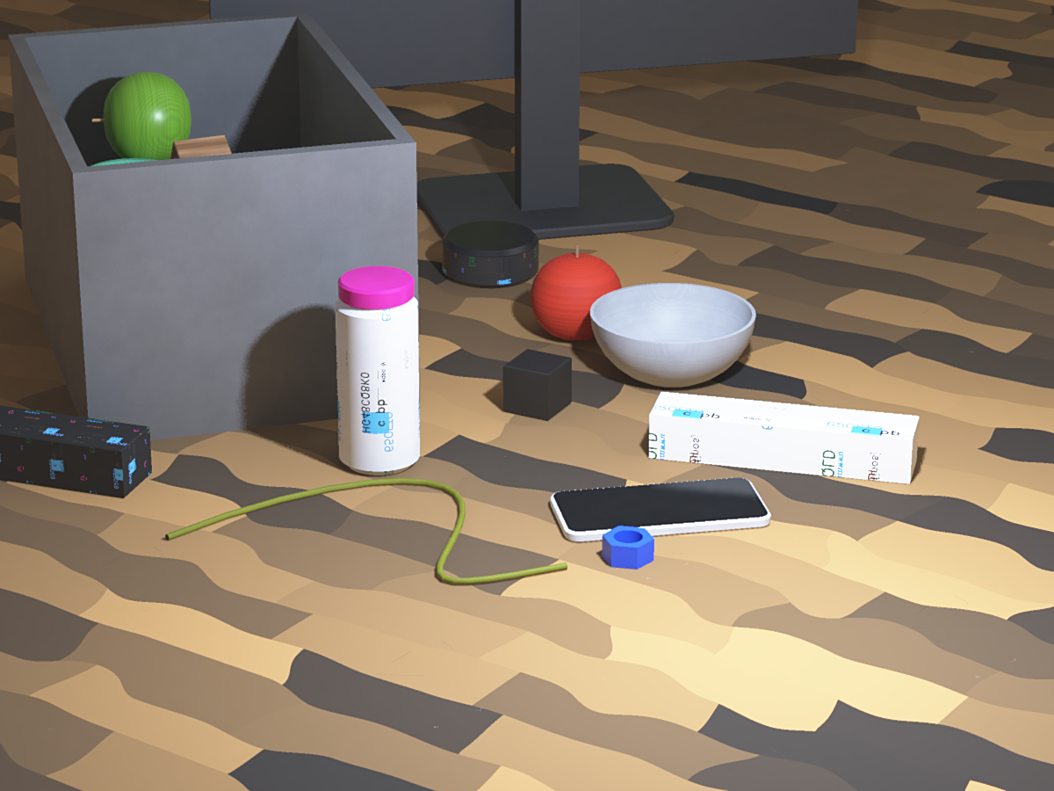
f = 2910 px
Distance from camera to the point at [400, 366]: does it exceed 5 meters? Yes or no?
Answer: No
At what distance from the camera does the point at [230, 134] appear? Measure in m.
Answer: Roughly 2.55 meters
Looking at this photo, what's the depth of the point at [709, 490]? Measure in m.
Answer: Roughly 2.13 meters
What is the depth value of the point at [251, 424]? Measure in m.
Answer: Roughly 2.25 meters
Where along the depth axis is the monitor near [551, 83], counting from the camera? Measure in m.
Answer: Roughly 2.65 meters
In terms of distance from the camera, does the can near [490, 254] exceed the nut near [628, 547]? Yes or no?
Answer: Yes
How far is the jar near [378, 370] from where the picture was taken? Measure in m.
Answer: Roughly 2.13 meters
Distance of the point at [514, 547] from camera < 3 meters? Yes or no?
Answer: Yes
